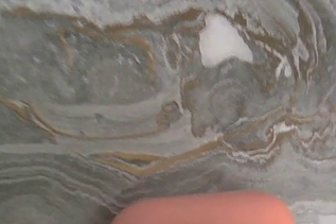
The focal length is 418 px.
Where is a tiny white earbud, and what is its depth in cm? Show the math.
Position in the image: (223, 42)
Opposite edges: (221, 14), (226, 59)
Size in pixels = √((226 - 221)² + (59 - 14)²) = 45 px
Real size ≈ 1.5 cm
Depth = focal length × real size / size in pixels = 418 × 1.5 / 45 = 13.9 cm
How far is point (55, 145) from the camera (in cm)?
11.1
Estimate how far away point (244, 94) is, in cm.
14.3
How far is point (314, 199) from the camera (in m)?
0.156
